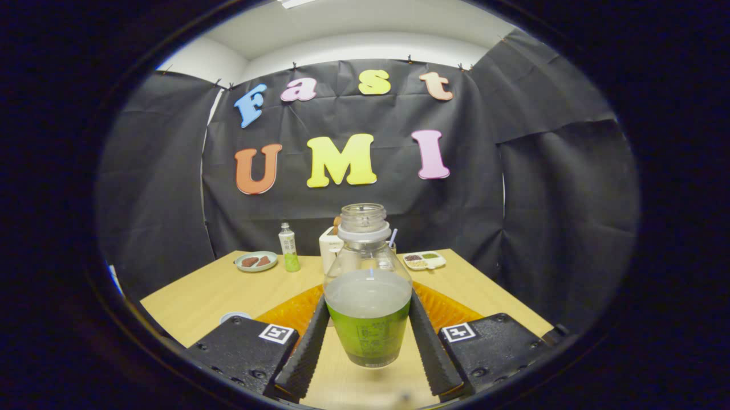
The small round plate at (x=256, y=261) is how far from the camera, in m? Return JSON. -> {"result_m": 0.63}
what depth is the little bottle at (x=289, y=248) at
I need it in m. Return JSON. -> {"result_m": 0.62}
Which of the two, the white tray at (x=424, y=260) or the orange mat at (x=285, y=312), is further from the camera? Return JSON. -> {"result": "white tray"}
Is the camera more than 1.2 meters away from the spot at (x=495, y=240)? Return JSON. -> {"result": false}
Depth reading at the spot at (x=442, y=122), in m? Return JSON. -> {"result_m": 0.85}
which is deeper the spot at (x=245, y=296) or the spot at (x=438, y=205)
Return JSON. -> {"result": "spot at (x=438, y=205)"}
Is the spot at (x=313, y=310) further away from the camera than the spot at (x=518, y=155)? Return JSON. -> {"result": false}
